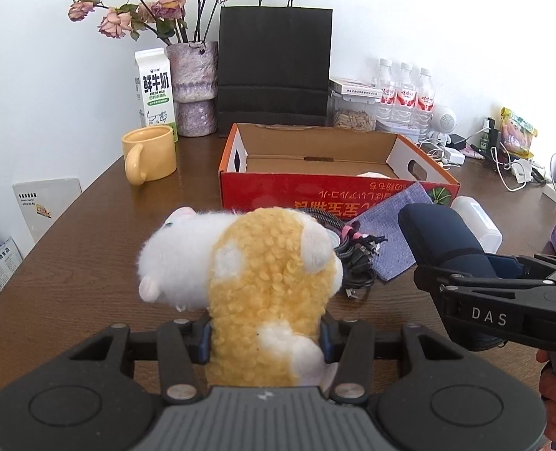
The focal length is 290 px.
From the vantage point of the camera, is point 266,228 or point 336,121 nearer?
point 266,228

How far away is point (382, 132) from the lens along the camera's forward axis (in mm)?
526

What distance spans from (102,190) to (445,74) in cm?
91.5

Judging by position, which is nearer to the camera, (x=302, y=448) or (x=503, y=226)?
(x=302, y=448)

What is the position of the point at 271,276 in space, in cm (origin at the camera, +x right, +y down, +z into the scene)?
(-0.2, 1.9, 10.6)

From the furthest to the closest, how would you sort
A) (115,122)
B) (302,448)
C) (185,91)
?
1. (115,122)
2. (185,91)
3. (302,448)

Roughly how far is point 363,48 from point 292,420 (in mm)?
809

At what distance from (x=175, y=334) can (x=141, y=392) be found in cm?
3.4

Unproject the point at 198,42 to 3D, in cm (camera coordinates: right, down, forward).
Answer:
(-17.1, -41.2, 53.0)

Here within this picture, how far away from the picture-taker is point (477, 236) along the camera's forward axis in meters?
0.277

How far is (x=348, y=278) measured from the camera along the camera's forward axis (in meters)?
0.270

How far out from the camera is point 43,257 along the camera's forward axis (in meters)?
0.286

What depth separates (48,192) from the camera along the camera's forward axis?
855 millimetres

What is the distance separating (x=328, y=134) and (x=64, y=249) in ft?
1.587

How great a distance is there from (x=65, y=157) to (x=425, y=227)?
1071mm

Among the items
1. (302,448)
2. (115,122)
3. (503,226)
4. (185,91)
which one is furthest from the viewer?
(115,122)

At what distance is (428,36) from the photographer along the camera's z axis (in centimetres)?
59.3

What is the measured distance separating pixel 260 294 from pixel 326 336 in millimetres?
30

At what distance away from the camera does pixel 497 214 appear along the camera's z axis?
43.4 centimetres

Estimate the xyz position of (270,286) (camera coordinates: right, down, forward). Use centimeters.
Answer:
(-0.3, 2.3, 10.5)

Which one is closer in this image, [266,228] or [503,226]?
[266,228]

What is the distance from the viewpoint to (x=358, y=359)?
2.89 inches

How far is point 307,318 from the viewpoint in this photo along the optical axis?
10.8cm
